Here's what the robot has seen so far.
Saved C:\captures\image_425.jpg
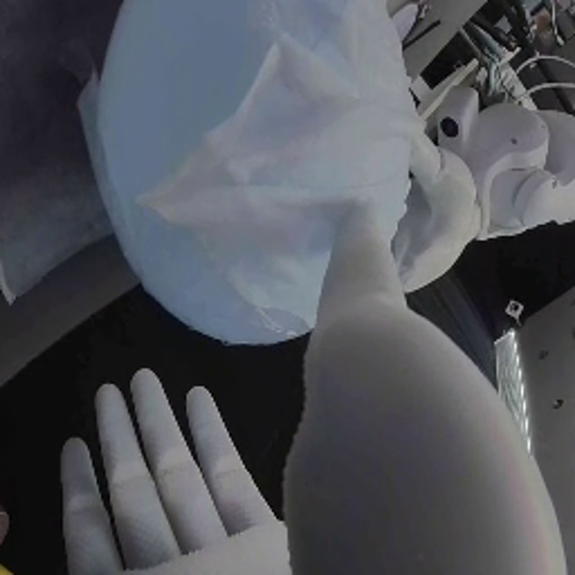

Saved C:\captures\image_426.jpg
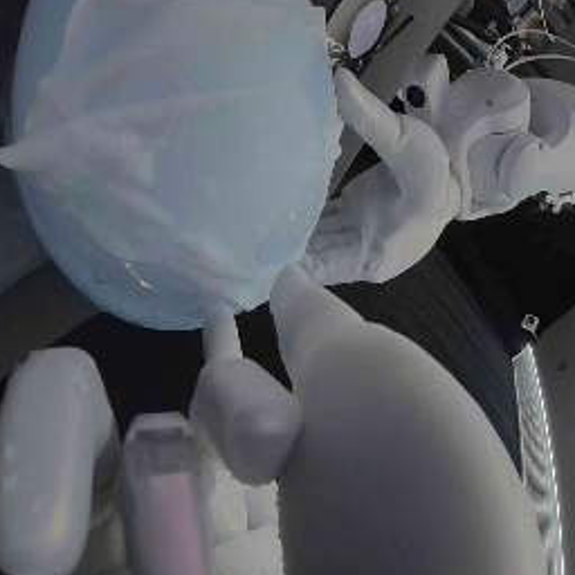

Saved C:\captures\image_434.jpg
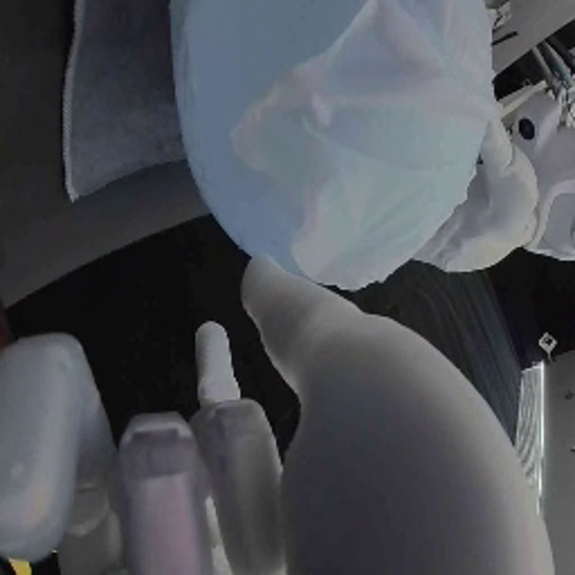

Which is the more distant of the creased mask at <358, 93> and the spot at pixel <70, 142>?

the spot at pixel <70, 142>

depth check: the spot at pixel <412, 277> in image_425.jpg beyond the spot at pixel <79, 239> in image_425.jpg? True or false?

true

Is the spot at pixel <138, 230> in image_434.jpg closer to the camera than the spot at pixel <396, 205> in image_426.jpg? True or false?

false

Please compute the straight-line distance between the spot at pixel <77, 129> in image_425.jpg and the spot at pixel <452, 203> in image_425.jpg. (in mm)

approx. 280 mm

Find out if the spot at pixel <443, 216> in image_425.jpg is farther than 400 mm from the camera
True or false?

false

